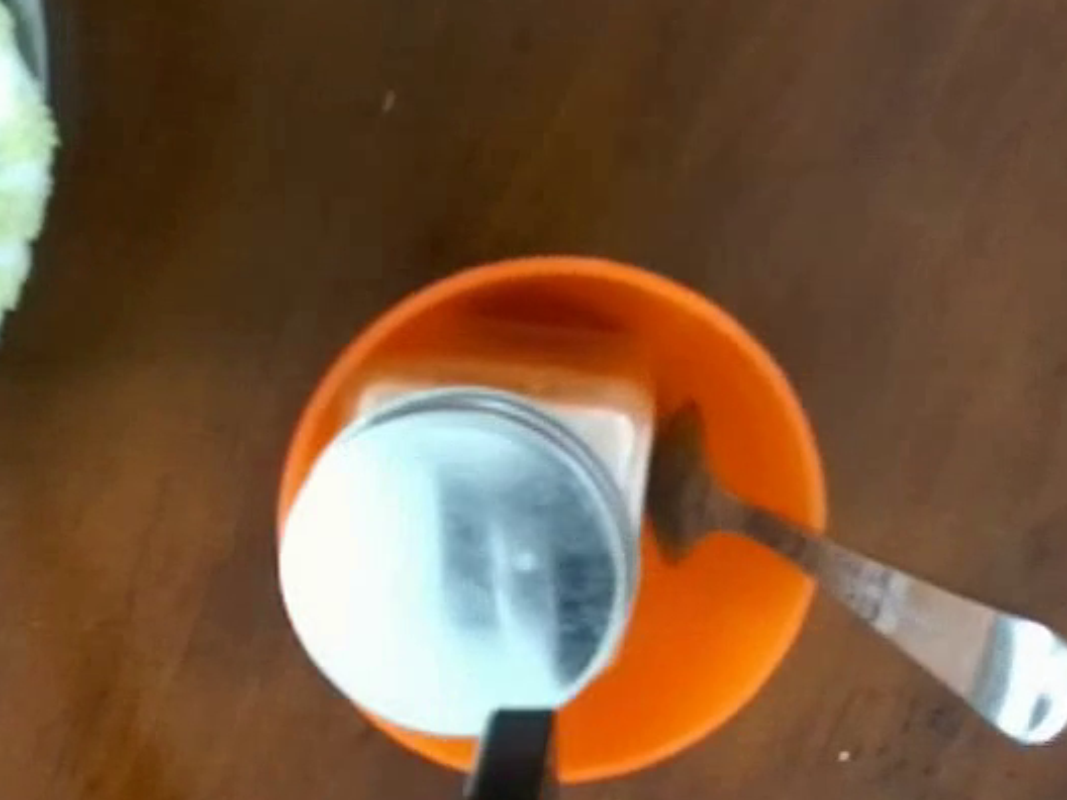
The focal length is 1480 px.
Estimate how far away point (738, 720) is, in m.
0.317
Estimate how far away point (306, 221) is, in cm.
27.4
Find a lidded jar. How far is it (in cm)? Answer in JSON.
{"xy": [461, 558], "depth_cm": 19.5}
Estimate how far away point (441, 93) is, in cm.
27.1
